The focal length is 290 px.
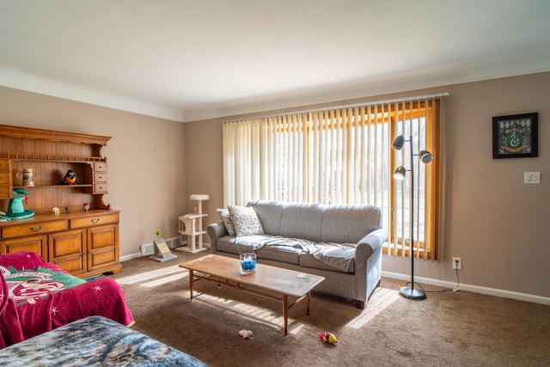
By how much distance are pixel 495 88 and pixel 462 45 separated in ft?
2.67

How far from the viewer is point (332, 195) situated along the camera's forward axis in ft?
13.3

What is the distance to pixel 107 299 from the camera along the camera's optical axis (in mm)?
1952

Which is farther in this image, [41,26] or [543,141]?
[543,141]

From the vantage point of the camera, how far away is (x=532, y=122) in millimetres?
2936

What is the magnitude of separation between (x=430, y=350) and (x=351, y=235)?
1495 mm

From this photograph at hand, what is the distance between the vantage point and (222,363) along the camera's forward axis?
6.61 feet

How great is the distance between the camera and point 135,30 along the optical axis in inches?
94.6

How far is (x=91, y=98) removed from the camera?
4.11 metres

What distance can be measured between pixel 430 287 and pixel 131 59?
163 inches

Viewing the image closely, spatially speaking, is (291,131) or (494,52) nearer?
(494,52)

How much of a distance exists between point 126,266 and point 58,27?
10.3 ft

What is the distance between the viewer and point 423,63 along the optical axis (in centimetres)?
311

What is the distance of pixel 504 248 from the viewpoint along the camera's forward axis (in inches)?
122

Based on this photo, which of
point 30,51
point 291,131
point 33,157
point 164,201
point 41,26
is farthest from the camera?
point 164,201

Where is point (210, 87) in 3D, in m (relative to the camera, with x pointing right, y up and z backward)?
(-0.90, 1.33, -4.01)

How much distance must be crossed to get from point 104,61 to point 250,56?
1.55 metres

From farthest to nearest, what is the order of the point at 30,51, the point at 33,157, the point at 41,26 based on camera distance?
the point at 33,157, the point at 30,51, the point at 41,26

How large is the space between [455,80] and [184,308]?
3.82m

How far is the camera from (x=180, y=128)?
5531 millimetres

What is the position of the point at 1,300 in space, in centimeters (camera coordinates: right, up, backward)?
(-149, -64, -158)

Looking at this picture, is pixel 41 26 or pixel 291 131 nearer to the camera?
pixel 41 26

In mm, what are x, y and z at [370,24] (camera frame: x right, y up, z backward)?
(766, 1271, -2320)
